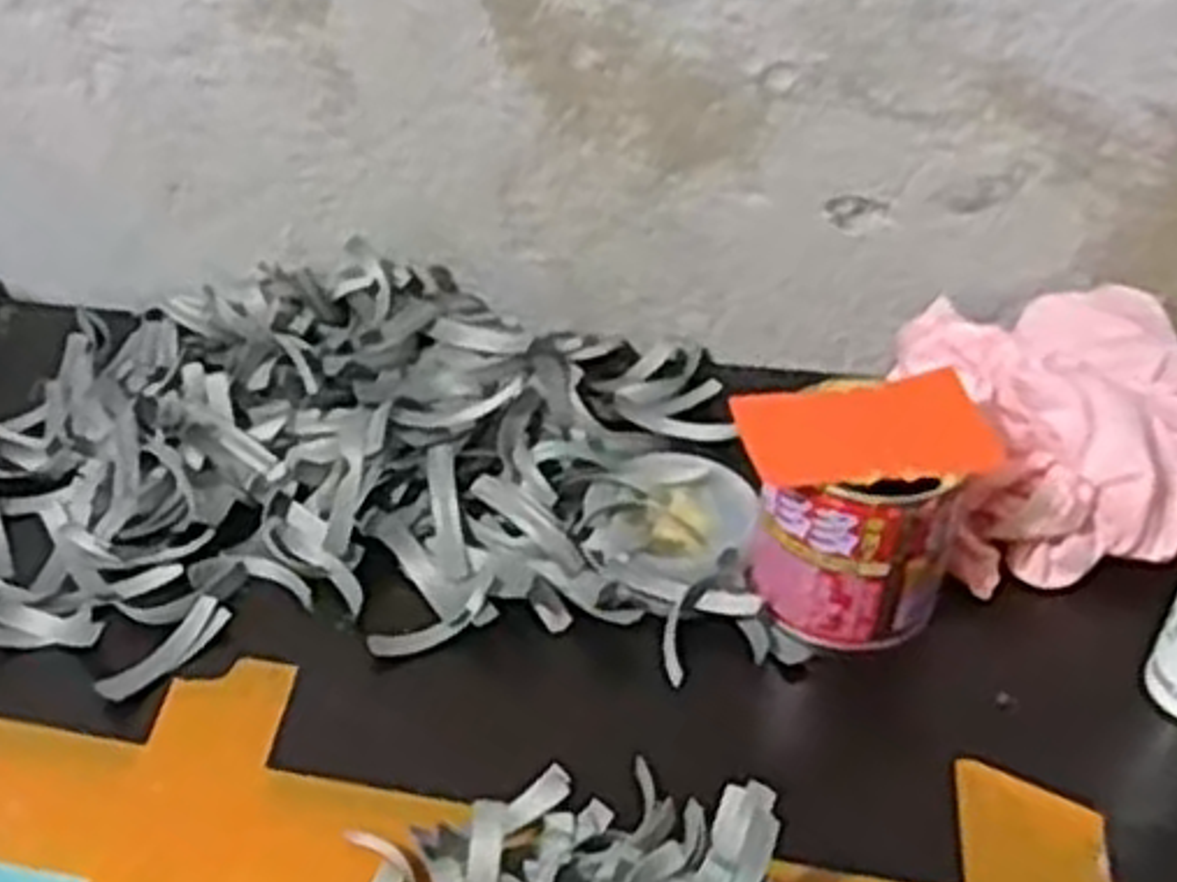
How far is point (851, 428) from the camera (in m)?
0.48
